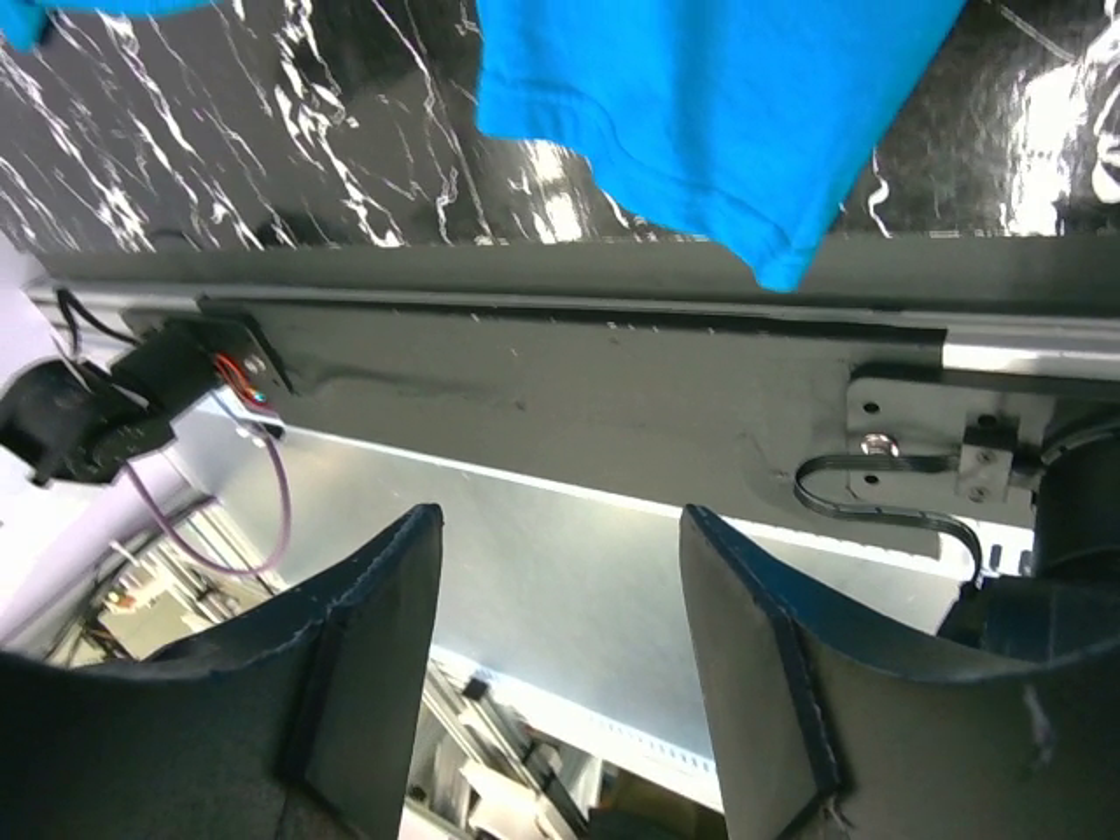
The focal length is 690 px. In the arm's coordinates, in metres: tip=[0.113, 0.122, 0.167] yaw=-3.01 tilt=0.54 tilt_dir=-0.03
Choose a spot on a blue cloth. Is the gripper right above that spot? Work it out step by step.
Blue cloth: pixel (728, 118)
Where the gripper would land: (780, 219)
Gap right in the image: about -0.024 m
Gap up in the image: about 0.030 m
Image right, in the arm's axes = (cos(yaw), sin(yaw)) = (cos(-3.01), sin(-3.01)) = (-0.991, -0.131)
Image up, in the arm's axes = (-sin(yaw), cos(yaw)) = (0.131, -0.991)
Move = gap right * image right + gap up * image up = -0.024 * (-0.991, -0.131) + 0.030 * (0.131, -0.991) = (0.028, -0.027) m
New position = tip + move = (0.113, 0.122) + (0.028, -0.027) = (0.141, 0.095) m
Distance to move = sqrt(0.028^2 + (-0.027)^2) = 0.039 m
Lined up (within 0.02 m)? 0.039 >= 0.02, so no
